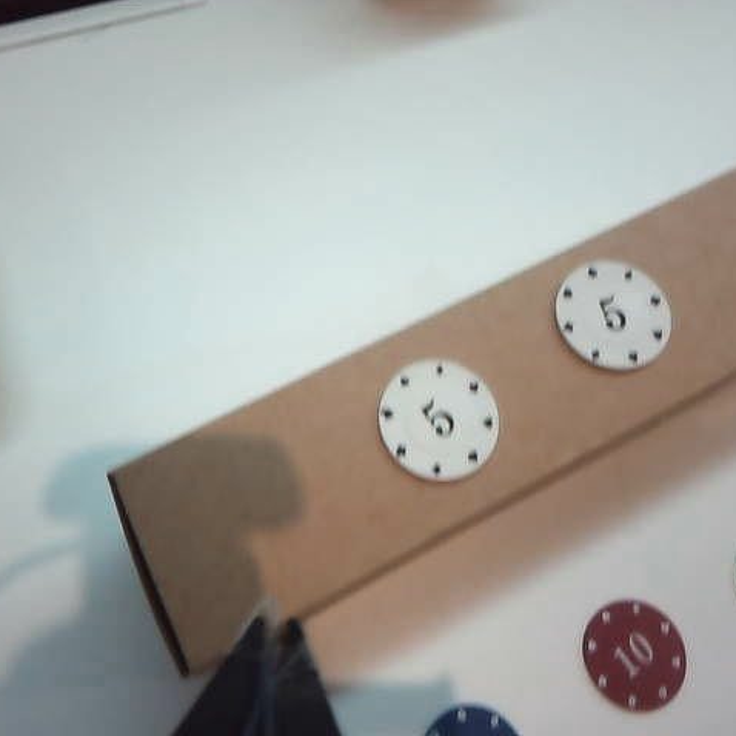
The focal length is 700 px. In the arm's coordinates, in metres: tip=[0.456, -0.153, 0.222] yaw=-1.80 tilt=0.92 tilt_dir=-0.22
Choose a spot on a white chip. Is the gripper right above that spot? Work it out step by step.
White chip: pixel (438, 411)
Where the gripper would land: (315, 669)
Gap right in the picture ≈ 0.040 m
Gap up in the picture ≈ 0.075 m
Picture right, in the arm's axes = (cos(yaw), sin(yaw)) = (cos(-1.80), sin(-1.80)) = (-0.227, -0.974)
Picture up, in the arm's axes = (-sin(yaw), cos(yaw)) = (0.974, -0.227)
Move = gap right × picture right + gap up × picture up = 0.040 × (-0.227, -0.974) + 0.075 × (0.974, -0.227) = (0.064, -0.056) m
New position = tip + move = (0.456, -0.153) + (0.064, -0.056) = (0.520, -0.209) m
Length of the move = √(0.064² + (-0.056)²) = 0.085 m
Lined up (within 0.02 m)? 0.085 ≥ 0.02, so no
